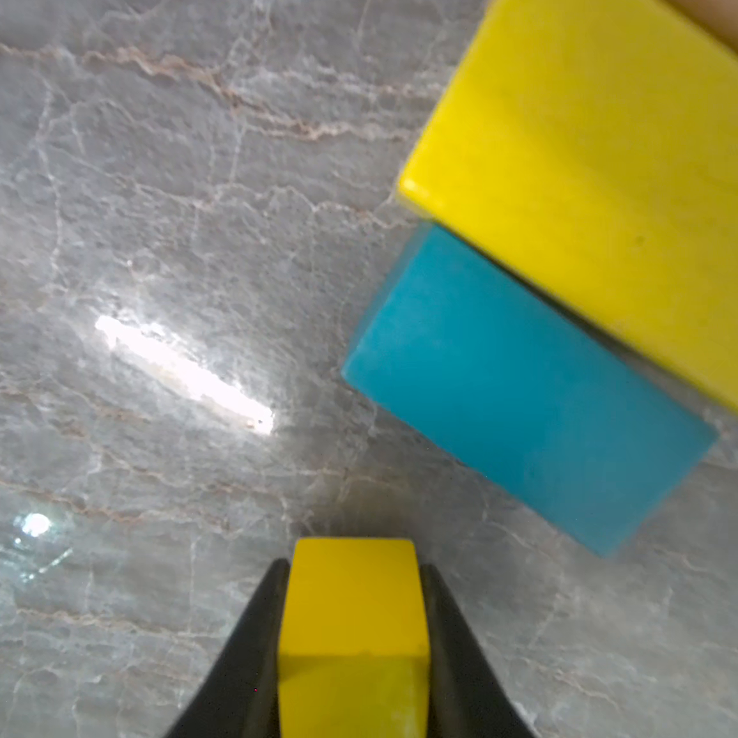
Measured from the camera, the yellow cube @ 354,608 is 8cm away.
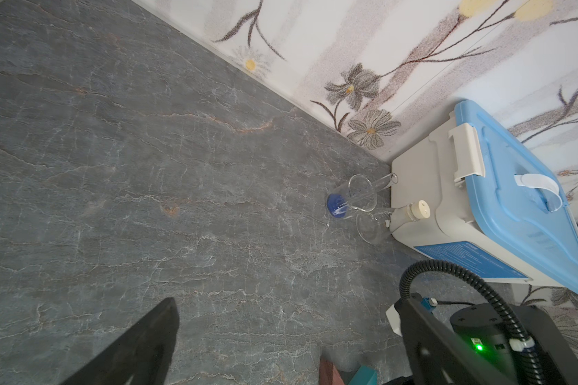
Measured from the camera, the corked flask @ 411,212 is 35cm away.
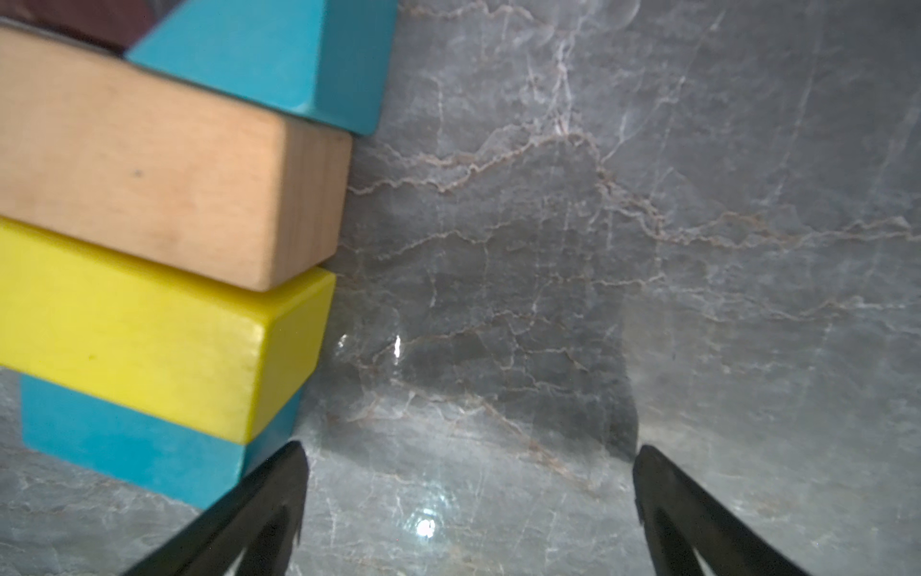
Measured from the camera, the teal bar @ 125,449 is 7cm away.
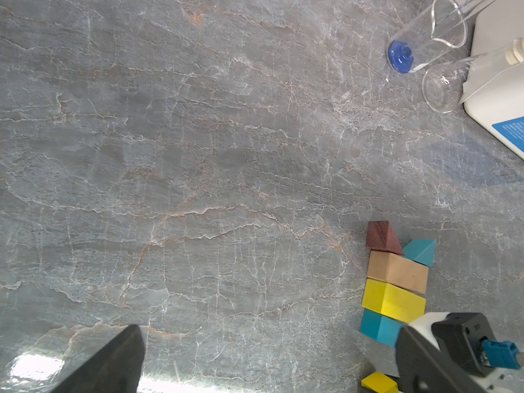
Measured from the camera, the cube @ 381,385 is 26cm away.
